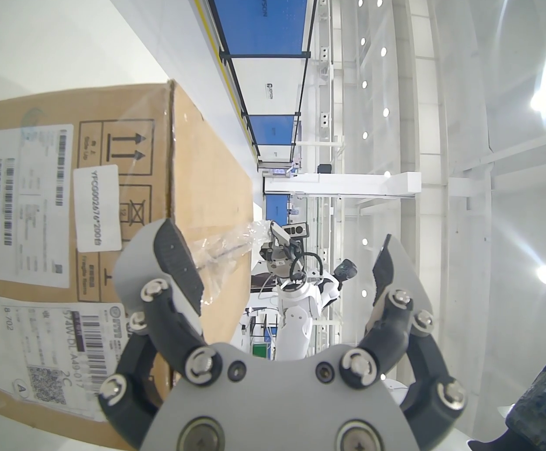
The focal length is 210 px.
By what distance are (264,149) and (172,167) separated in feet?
18.736

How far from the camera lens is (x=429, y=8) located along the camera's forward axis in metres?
5.190

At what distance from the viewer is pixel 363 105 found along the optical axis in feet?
22.871

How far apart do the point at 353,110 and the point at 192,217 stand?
8422mm

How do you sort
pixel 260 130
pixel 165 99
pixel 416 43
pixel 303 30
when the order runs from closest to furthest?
1. pixel 165 99
2. pixel 303 30
3. pixel 260 130
4. pixel 416 43

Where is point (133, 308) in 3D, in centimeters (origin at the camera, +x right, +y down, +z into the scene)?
(-5.1, 3.0, 7.5)

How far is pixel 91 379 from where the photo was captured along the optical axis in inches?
4.88

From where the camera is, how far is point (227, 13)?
2031 millimetres

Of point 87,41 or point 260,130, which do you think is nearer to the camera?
point 87,41

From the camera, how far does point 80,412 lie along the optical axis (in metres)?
0.125

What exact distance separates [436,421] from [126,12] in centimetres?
176.4

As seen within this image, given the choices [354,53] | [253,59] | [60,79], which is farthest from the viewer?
[354,53]

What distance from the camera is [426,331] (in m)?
0.064

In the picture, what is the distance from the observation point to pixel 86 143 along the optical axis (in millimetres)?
120

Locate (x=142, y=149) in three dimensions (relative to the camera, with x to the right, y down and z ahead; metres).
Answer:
(-0.074, -0.043, 0.118)

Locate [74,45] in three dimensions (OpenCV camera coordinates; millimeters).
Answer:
(-214, -192, 204)

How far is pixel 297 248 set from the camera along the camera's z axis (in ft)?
1.338

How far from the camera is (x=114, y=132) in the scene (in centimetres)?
11.9

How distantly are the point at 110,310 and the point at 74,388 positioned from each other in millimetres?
62

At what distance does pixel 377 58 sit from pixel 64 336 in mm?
9161

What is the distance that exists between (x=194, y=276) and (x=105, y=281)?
0.068 metres

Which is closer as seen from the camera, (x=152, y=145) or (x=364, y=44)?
(x=152, y=145)
